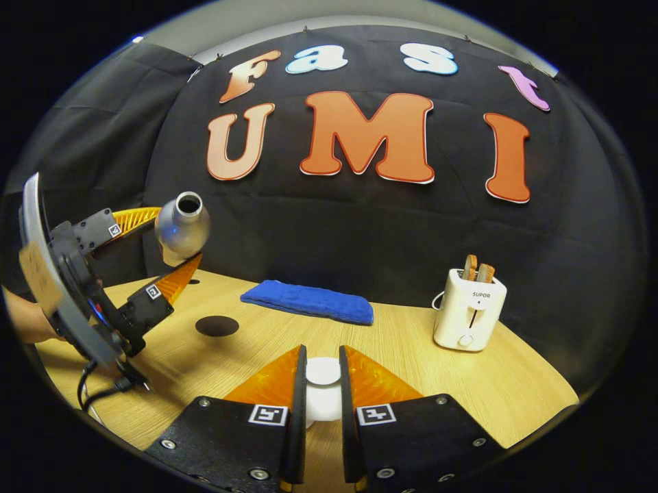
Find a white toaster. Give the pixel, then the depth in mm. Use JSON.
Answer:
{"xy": [469, 307], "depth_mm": 350}

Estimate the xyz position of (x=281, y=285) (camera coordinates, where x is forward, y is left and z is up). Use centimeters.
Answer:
(70.1, 15.7, -14.5)

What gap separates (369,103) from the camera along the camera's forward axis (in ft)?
1.738

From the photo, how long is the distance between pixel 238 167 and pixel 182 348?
671 mm

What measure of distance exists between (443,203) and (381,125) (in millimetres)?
310

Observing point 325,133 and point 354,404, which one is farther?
point 325,133

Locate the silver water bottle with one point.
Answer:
(182, 223)

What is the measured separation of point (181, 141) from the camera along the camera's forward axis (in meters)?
0.759

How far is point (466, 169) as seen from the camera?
0.484m

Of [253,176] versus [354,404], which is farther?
[253,176]

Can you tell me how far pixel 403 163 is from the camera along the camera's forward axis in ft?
1.794

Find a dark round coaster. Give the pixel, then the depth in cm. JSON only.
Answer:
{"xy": [216, 326], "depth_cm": 41.9}

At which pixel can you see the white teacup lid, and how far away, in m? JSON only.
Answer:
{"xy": [323, 372], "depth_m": 0.109}

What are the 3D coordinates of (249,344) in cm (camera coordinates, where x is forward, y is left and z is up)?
(37.9, 15.7, -22.2)

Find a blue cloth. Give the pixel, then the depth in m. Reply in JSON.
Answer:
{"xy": [307, 302], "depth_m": 0.584}

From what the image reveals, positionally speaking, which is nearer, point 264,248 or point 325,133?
point 325,133

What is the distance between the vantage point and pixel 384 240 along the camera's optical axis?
0.615 meters

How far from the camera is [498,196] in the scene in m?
0.457

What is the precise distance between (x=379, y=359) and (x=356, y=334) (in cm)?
11.3

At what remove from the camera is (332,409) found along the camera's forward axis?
0.261 feet

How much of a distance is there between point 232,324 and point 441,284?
58.9 centimetres

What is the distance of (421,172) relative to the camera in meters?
0.536

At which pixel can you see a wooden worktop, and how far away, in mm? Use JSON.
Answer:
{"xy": [428, 370], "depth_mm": 315}
